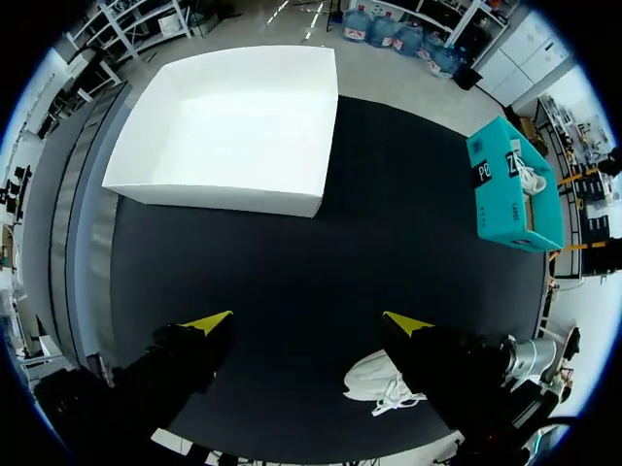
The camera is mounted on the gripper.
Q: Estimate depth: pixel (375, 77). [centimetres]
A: roughly 33.8 cm
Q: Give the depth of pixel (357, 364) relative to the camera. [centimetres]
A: roughly 31.5 cm
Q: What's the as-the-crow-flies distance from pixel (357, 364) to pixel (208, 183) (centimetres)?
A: roughly 44.3 cm
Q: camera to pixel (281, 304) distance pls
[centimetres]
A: roughly 34.6 cm
